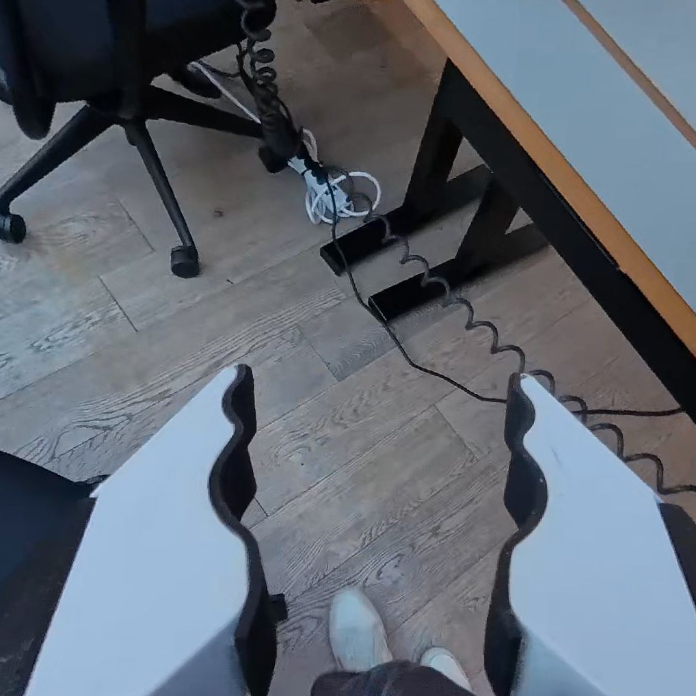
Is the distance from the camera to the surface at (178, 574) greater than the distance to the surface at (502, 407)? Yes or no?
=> no
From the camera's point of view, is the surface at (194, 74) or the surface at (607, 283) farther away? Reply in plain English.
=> Probably the surface at (194, 74).
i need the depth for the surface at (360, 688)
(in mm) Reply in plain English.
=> About 474 mm.
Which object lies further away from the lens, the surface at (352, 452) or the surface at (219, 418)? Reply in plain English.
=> The surface at (352, 452) sits farther back.
